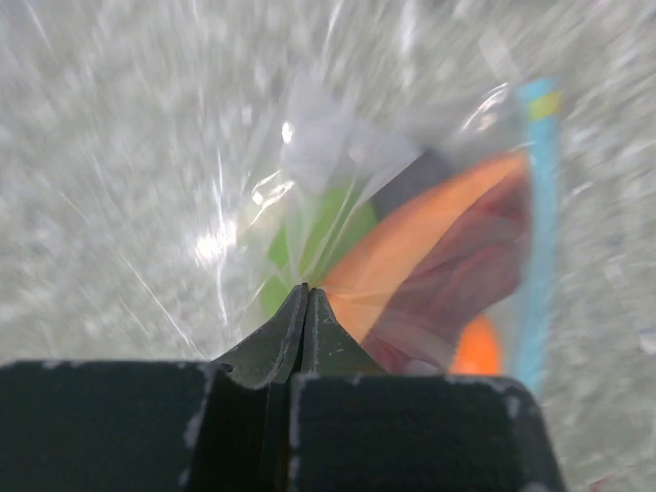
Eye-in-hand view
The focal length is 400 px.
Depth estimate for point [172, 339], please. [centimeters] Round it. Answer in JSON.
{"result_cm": 31}
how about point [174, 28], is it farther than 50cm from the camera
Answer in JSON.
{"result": false}
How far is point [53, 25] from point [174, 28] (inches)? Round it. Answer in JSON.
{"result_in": 3}
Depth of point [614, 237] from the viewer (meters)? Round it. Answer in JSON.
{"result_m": 0.30}
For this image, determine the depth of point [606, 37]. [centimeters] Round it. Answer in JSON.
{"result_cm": 29}
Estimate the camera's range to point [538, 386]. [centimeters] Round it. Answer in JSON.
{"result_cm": 32}
